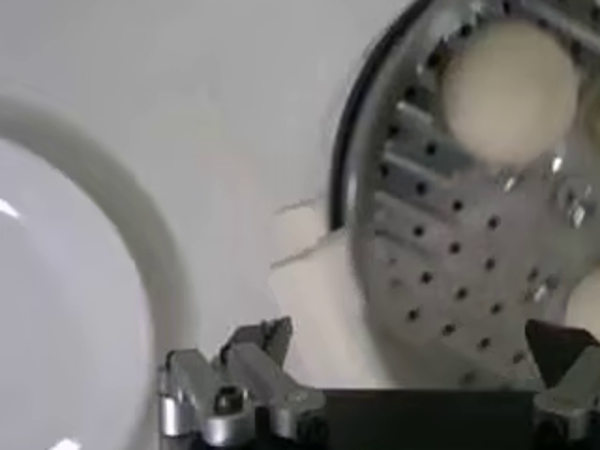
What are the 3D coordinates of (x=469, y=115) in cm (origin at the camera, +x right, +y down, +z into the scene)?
(8.8, -5.7, 31.2)

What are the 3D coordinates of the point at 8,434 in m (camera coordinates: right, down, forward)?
(-0.211, 0.152, 0.495)

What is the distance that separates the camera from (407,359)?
1.203 ft

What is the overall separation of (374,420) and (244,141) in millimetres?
347

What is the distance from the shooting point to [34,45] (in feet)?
1.50

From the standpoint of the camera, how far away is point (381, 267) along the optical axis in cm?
35.7

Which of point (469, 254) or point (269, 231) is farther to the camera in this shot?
point (269, 231)

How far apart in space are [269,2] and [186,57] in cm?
7.4

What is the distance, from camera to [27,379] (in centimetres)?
48.9

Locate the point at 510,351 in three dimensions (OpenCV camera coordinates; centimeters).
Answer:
(12.9, 7.8, 37.1)

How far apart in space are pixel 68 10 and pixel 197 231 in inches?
7.16

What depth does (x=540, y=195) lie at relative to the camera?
35.6 cm

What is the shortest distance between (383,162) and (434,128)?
3.5cm

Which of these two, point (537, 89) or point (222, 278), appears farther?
point (222, 278)

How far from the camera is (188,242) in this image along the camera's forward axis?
19.28 inches

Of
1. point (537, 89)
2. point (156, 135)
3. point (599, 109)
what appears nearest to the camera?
point (537, 89)

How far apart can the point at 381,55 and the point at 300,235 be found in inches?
4.35

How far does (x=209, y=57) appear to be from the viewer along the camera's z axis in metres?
0.47

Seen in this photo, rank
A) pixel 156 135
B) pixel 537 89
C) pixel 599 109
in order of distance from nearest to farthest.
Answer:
pixel 537 89 → pixel 599 109 → pixel 156 135

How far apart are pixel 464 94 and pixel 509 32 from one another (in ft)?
0.13

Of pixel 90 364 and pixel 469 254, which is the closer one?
pixel 469 254

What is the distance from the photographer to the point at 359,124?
328mm

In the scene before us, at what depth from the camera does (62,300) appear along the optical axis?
1.569 ft
